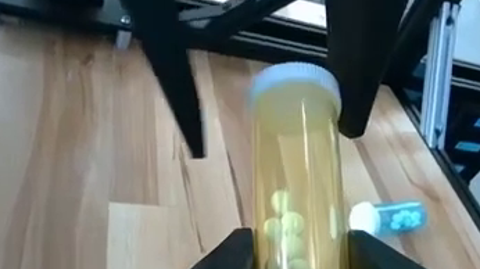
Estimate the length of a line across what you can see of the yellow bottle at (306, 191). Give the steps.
Actual size ≈ 2.2 cm
Opposite edges: (253, 193), (343, 191)
Size in the image = sqrt((343 - 253)^2 + (193 - 191)^2) = 90 px
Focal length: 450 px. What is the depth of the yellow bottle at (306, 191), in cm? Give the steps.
Depth = focal length * actual size / size in the image = 450 * 2.2 / 90 = 11.0 cm
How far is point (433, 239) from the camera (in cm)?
37.1
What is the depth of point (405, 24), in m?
0.493
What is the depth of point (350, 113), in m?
0.145
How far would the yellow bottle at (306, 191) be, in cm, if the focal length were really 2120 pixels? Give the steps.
Depth = focal length * actual size / size in the image = 2120 * 2.2 / 90 = 51.8 cm
